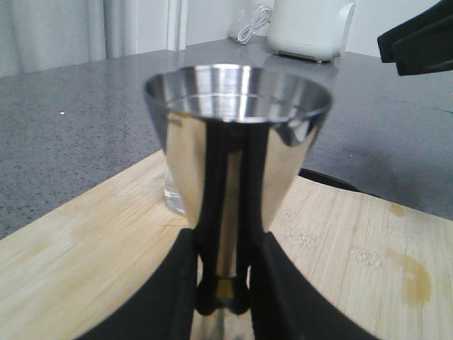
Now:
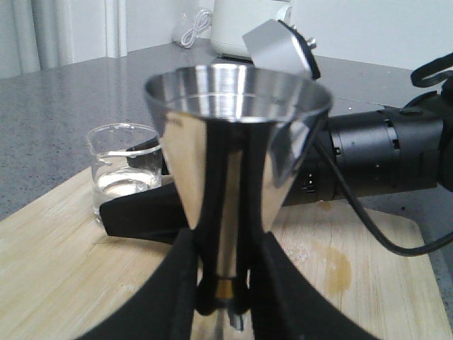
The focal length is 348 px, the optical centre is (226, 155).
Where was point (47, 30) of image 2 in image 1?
[114, 21]
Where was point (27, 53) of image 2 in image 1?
[96, 42]
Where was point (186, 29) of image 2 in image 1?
[243, 25]
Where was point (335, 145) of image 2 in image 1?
moved
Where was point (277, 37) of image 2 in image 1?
moved
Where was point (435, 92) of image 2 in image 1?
out of view
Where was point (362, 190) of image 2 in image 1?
moved
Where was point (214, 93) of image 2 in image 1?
moved
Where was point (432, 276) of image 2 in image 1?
out of view
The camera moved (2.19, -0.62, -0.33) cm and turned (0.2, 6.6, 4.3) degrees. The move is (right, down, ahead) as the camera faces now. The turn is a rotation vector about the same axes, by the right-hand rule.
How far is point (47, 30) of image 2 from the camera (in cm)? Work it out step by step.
Same point in image 1: (114, 21)
Lens distortion: small
With the camera's turn undone = (114, 21) rotated by (-0.2, -6.6, -4.3) degrees = (58, 27)
Shift in x = 58 - 47 = 11 px
Pixels from centre = 58 - 226 = -168 px
Depth = (focal length · move right - pixels from centre · move ahead) / shift = (348 · 2.19 - (-168) · (-0.33)) / 11 = (762.12 - 55.44) / 11 = 706.68 / 11 = 64.2 cm
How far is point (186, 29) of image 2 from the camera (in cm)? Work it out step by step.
Same point in image 1: (243, 25)
Lens distortion: small
With the camera's turn undone = (243, 25) rotated by (-0.2, -6.6, -4.3) degrees = (193, 27)
Shift in x = 193 - 186 = 7 px, too small to triangulate
Depth by eye ≈ 106.2 cm
